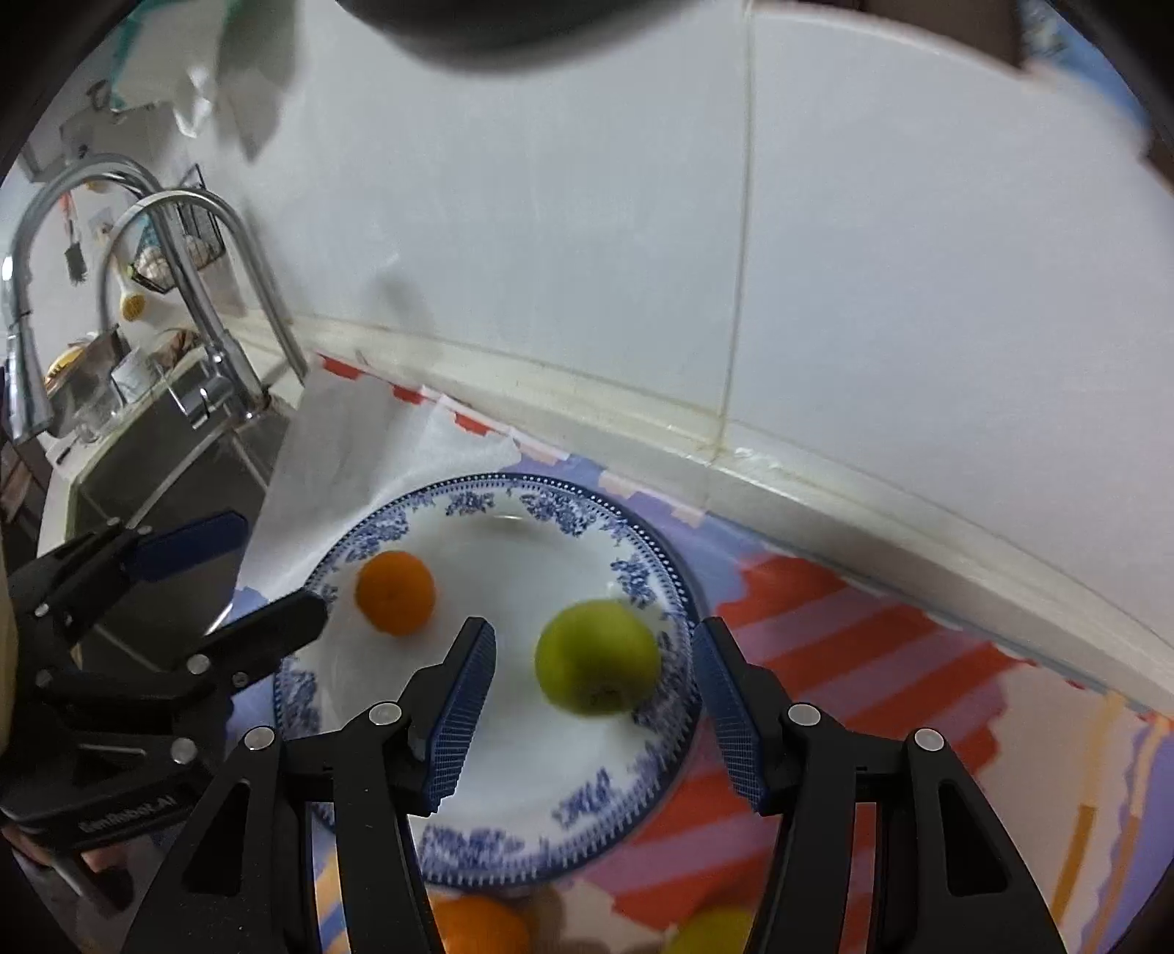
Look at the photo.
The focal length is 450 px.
- How far does the camera sit from the blue-patterned plate, in inches? Reply in plain English.
- Measured from the camera, the blue-patterned plate is 5.5 inches away.
- How far does the camera sit from the patterned cloth, in inches? Reply in plain English.
- Measured from the camera, the patterned cloth is 7.4 inches away.
- How far does the camera sit from the green fruit, in inches? Reply in plain English.
- Measured from the camera, the green fruit is 6.2 inches away.
- How wide do my fingers need to spread to hold the green fruit, in inches? Reply in plain English.
- The green fruit has a width of 1.9 inches.
